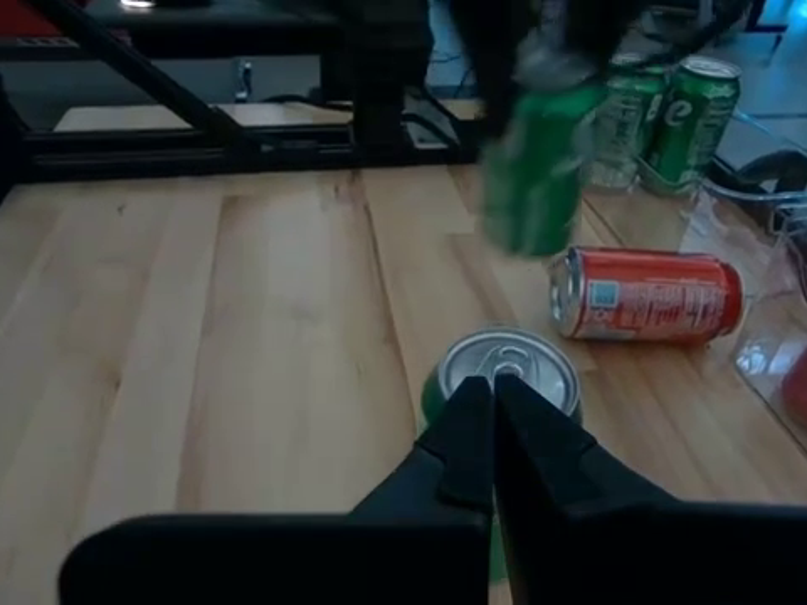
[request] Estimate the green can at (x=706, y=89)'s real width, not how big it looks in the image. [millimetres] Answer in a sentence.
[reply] The estimated width of the green can at (x=706, y=89) is 60 millimetres.
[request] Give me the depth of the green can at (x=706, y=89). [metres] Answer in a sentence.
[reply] The estimated depth of the green can at (x=706, y=89) from the camera is 0.493 metres.
